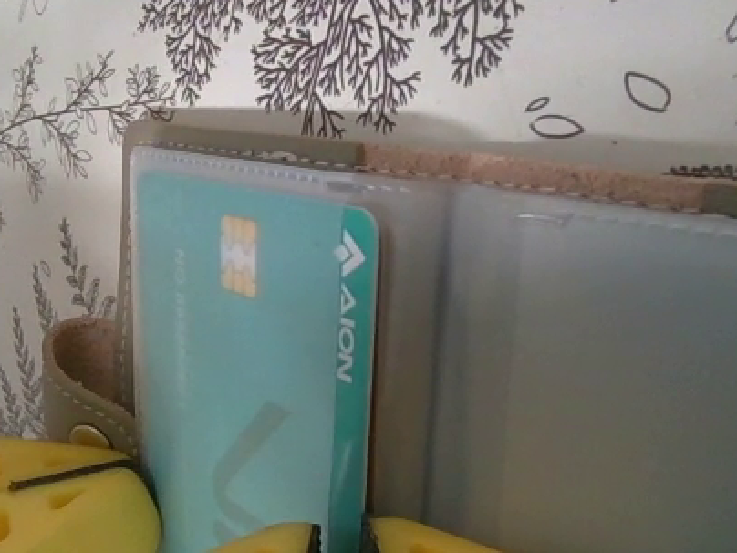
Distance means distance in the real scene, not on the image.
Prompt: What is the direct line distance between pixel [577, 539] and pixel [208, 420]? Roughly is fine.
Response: 6cm

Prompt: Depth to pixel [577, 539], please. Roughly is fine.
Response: 8cm

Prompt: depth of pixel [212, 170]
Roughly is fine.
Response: 11cm

